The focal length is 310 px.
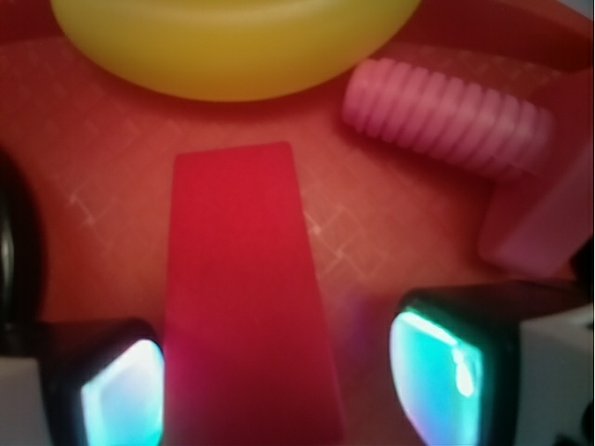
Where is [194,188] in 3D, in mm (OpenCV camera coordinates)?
(-20, -9, 69)

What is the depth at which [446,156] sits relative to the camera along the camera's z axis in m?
0.068

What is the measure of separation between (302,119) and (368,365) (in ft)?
0.211

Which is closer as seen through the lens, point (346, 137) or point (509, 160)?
point (509, 160)

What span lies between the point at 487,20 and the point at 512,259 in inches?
2.52

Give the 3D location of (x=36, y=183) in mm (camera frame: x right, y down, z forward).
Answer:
(-66, -12, 77)

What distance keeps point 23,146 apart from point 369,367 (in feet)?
0.355

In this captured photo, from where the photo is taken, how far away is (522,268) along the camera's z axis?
64 mm

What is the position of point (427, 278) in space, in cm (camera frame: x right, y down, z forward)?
(3.6, 1.3, 7.6)

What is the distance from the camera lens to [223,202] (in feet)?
0.218

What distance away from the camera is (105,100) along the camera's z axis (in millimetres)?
81

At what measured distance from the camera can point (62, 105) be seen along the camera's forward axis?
0.081 m

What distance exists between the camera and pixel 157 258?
0.076 meters

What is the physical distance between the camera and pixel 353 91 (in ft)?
0.224

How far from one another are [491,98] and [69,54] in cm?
11.0

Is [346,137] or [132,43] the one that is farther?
[346,137]

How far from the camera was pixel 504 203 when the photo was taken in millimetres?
68

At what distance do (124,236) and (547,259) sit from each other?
0.318 feet

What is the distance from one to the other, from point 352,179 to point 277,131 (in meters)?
0.023

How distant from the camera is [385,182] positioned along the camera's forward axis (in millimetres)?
79
